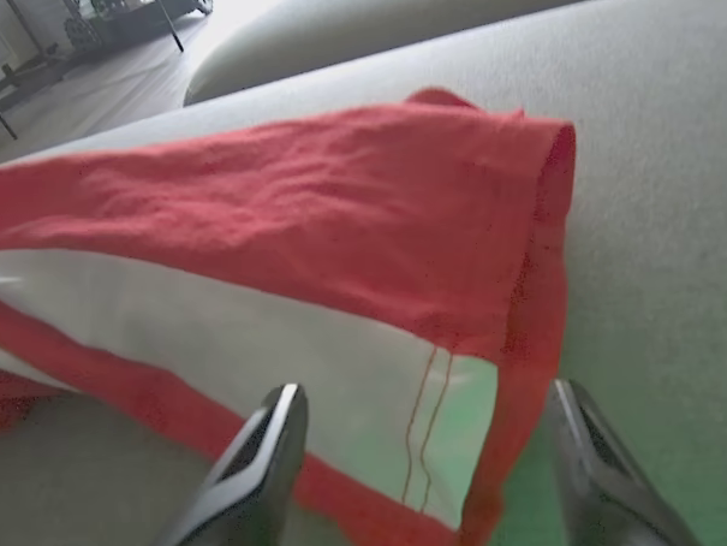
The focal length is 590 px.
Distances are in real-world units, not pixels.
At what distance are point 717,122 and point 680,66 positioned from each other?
0.175 ft

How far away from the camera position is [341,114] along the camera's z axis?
0.209 meters

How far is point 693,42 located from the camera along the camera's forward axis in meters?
0.279

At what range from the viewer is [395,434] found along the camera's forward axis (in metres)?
0.137

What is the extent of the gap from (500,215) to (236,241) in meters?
0.075

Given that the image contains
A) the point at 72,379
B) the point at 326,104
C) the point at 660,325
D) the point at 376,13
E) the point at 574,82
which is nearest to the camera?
the point at 660,325

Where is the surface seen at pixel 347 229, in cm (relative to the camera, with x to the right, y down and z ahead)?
(-0.4, -1.2, 16.9)

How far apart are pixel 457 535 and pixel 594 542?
0.179 feet

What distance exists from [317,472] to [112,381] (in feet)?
0.265

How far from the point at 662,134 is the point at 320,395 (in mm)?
169

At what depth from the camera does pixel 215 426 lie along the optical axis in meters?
0.172

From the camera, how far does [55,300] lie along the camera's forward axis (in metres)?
0.203

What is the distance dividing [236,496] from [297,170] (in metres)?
0.131

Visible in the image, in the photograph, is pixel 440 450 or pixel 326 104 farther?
pixel 326 104

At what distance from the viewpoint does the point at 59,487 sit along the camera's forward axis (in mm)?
199

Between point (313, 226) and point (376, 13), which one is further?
point (376, 13)

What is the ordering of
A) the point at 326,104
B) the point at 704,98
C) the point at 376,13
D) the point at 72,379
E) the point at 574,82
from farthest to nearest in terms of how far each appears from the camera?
1. the point at 376,13
2. the point at 326,104
3. the point at 574,82
4. the point at 704,98
5. the point at 72,379

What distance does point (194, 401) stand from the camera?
6.93 inches

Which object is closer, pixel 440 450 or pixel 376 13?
pixel 440 450

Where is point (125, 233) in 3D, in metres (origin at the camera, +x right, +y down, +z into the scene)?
(-0.074, -0.012, 0.195)

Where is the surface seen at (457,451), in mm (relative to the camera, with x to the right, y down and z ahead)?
(21, 41, 130)

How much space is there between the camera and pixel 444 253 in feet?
0.532

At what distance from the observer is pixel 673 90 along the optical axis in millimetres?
248
